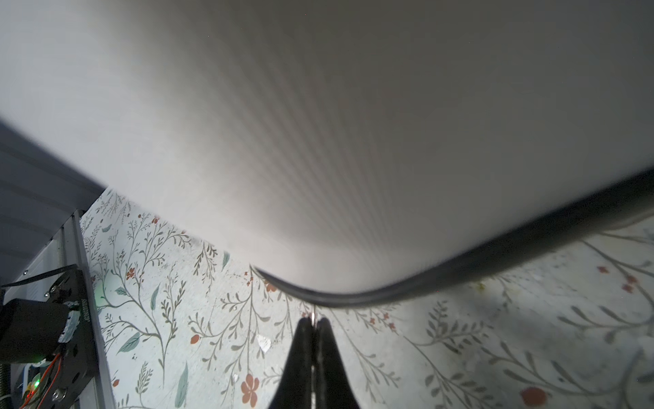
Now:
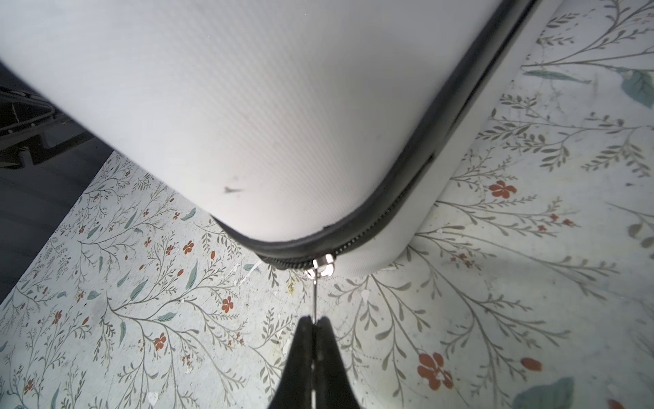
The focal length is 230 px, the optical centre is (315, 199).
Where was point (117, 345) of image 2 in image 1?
[220, 268]
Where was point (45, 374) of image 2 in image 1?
[145, 268]
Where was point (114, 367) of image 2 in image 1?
[216, 290]
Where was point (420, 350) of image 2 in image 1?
out of view
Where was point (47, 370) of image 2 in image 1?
[146, 265]
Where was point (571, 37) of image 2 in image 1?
out of view
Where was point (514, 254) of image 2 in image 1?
out of view
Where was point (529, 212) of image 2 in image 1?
out of view
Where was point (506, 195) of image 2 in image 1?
out of view
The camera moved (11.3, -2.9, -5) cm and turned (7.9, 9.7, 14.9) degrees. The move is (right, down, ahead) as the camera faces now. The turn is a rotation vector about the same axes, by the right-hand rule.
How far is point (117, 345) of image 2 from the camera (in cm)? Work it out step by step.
Match in image 1: (220, 268)
Lens distortion: small, but non-square pixels can throw off triangulation
Depth: about 26.4 cm
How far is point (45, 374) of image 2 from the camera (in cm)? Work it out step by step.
Match in image 1: (145, 268)
Lens distortion: small, but non-square pixels can throw off triangulation
Depth: about 29.5 cm
